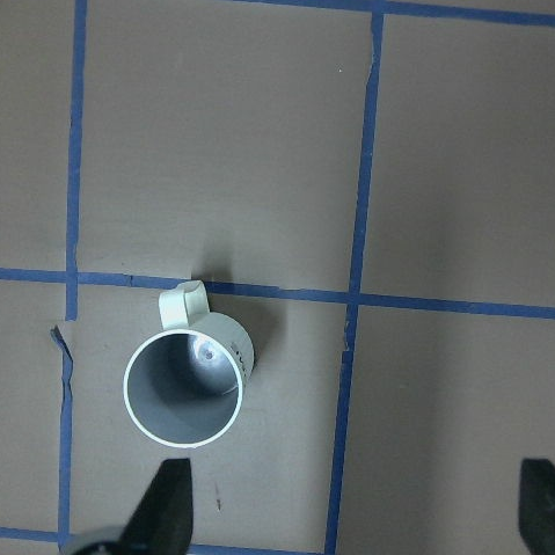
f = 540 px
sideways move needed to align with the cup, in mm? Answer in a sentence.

In the left-right direction, the cup is displaced from the claw by 121 mm left.

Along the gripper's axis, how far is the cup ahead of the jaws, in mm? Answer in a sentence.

The forward offset of the cup from the gripper's fingertips along the gripper's pointing direction is 296 mm.

